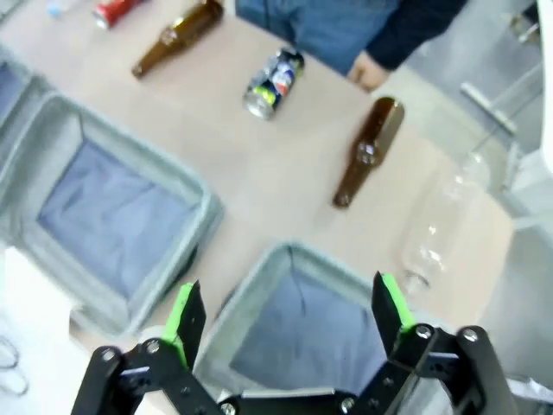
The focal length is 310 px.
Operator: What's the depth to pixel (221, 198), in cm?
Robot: Pixel (221, 198) sits about 43.3 cm away.
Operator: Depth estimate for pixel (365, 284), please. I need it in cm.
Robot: Approximately 32.7 cm.
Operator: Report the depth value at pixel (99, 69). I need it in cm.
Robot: It's roughly 45.6 cm from the lens.
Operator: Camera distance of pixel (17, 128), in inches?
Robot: Close to 14.1 in.
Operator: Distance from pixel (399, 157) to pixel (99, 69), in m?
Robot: It comes to 0.536 m.
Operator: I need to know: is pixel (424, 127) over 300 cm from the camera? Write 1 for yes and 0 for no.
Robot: 0
